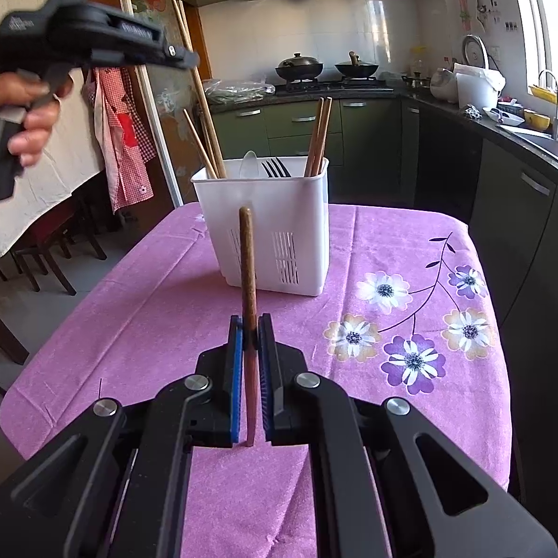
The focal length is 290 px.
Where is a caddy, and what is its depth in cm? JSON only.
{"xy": [272, 232], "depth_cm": 31.1}
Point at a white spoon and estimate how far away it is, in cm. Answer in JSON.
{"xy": [250, 164], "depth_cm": 33.3}
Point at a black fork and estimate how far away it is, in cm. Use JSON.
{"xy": [276, 167], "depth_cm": 32.2}
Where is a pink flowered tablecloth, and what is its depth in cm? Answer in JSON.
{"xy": [135, 322], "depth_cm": 37.0}
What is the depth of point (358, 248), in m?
0.41
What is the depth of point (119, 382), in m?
0.29
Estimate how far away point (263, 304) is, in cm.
35.7
